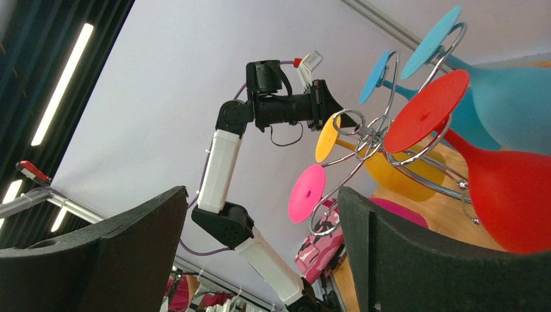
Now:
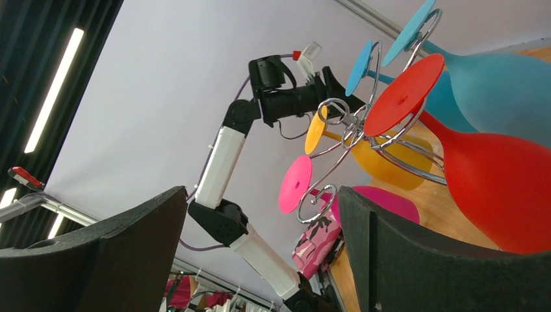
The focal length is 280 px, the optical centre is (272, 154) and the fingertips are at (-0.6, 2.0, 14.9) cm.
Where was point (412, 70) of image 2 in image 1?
[434, 85]
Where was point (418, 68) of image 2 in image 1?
[441, 84]
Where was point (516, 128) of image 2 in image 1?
[542, 145]
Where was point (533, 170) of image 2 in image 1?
out of view
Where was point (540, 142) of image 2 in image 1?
out of view
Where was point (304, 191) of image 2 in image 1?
[316, 201]
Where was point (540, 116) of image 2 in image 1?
out of view
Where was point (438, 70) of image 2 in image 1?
[463, 88]
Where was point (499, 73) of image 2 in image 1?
[526, 89]
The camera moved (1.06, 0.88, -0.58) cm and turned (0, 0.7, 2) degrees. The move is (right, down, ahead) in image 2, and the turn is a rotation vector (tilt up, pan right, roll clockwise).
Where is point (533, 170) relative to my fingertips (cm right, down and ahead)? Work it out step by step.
In image 1: out of view, so can't triangulate
Estimated depth ≈ 19.3 cm
Right of the camera = (x − centre x) × depth / focal length = (533 − 272) × 19.3 / 280 = 18.0 cm
Down from the camera = (y − centre y) × depth / focal length = (170 − 154) × 19.3 / 280 = 1.1 cm
Offset = (right, down, depth) − fingertips = (18.0, 1.1, 19.3) − (-0.6, 2.0, 14.9) = (18.6, -0.9, 4.4) cm
Is that point where the fingertips would close? no
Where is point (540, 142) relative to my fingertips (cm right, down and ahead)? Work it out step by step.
In image 1: out of view, so can't triangulate
Estimated depth ≈ 24.2 cm
Right of the camera ≈ 23.4 cm
Down from the camera ≈ -1.1 cm
Offset = (right, down, depth) − fingertips = (23.4, -1.1, 24.2) − (-0.6, 2.0, 14.9) = (24.0, -3.1, 9.3) cm
Is that point where the fingertips would close? no
